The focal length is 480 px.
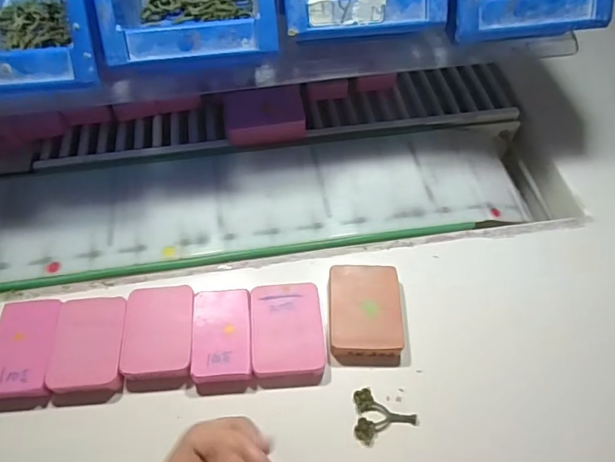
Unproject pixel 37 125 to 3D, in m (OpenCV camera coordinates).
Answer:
(-0.264, -0.104, 0.461)

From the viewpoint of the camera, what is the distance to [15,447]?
331 mm

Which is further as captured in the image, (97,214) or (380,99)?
(380,99)

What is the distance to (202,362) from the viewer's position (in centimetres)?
34.1

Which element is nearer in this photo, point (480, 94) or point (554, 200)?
point (554, 200)

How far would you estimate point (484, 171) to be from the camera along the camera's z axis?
18.37 inches

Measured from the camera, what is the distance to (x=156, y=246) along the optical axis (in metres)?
0.405

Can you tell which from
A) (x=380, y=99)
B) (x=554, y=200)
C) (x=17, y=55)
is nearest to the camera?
(x=17, y=55)

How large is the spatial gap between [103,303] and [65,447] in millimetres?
103

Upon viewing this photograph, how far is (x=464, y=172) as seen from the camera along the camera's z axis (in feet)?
1.513

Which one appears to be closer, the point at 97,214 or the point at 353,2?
the point at 353,2

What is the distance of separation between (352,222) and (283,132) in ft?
0.415

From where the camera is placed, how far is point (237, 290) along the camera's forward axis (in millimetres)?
376

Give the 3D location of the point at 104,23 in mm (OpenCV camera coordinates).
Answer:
(-139, -142, 324)

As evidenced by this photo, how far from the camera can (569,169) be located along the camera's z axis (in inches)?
18.73

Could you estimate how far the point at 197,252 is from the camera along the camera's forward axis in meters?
0.403

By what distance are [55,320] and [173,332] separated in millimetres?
93

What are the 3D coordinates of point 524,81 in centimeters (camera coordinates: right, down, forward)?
(23.8, -16.4, 53.2)

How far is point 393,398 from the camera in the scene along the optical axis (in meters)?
0.349

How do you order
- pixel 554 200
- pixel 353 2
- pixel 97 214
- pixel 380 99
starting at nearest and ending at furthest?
pixel 353 2 → pixel 97 214 → pixel 554 200 → pixel 380 99

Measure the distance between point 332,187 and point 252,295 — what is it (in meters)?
0.131

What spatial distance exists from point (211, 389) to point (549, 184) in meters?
0.370

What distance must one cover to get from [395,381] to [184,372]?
0.154 metres
